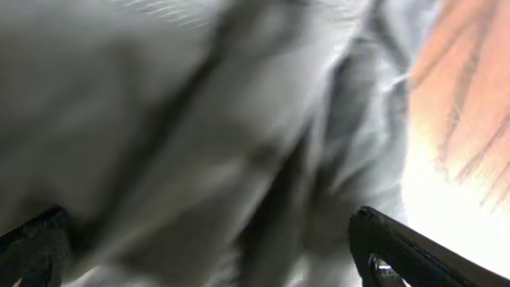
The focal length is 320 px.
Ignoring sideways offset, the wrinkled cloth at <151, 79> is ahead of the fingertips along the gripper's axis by 47 mm.
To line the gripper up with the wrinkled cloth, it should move 23 mm to the left and 29 mm up.
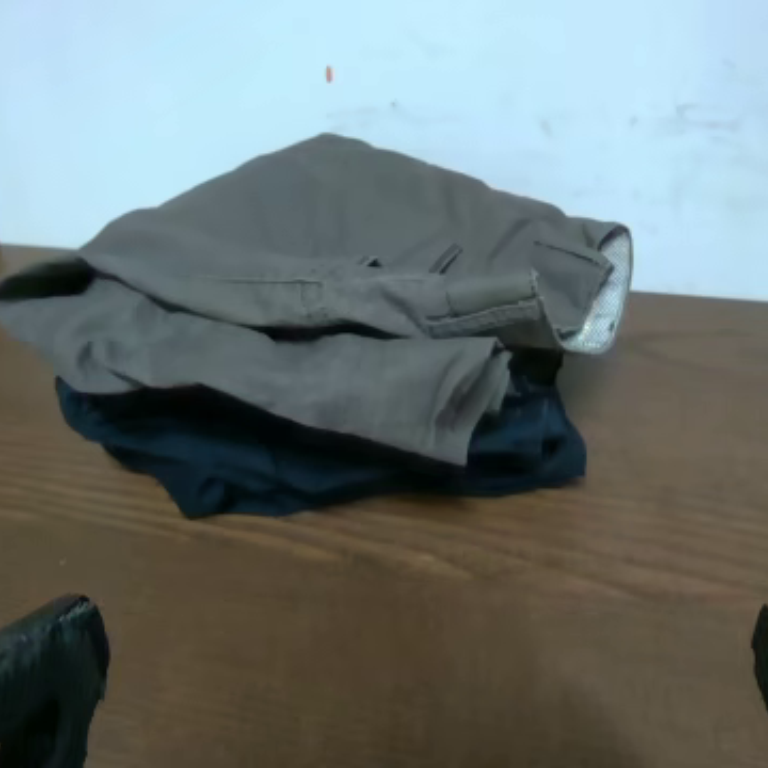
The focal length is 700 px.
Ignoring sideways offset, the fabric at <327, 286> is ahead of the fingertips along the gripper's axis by 207 mm.
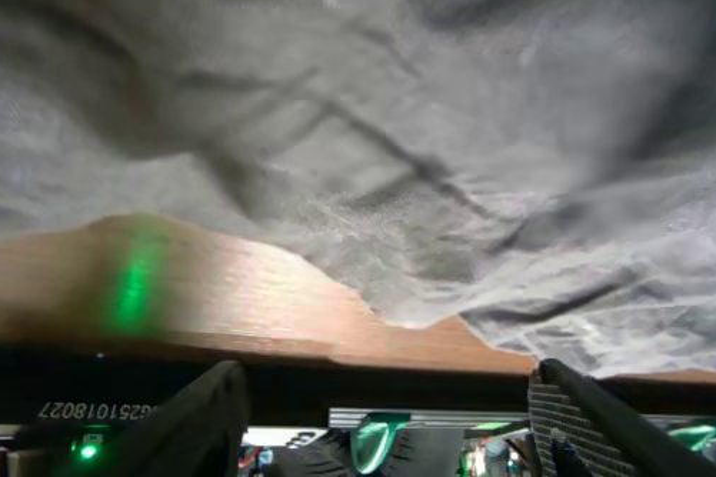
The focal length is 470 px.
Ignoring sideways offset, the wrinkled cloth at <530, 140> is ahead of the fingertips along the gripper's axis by 22 mm.
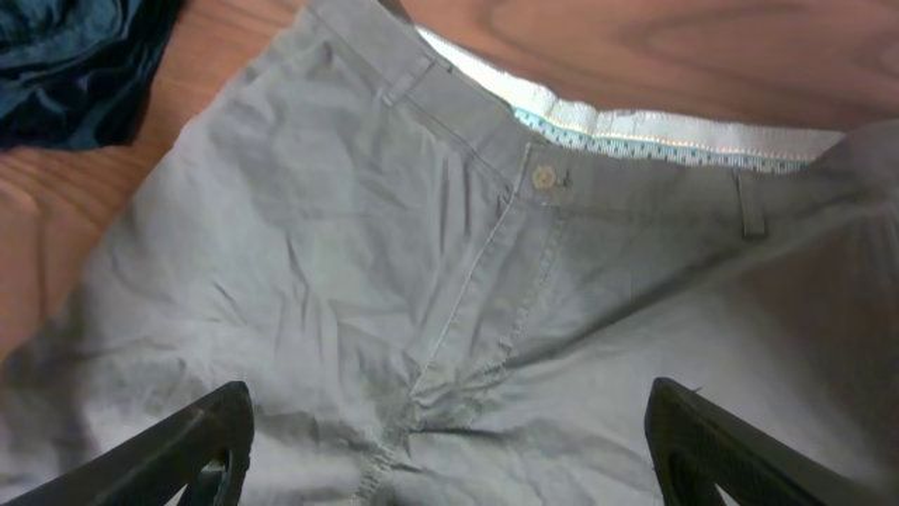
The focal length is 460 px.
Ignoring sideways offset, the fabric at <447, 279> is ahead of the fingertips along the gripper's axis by 183 mm.
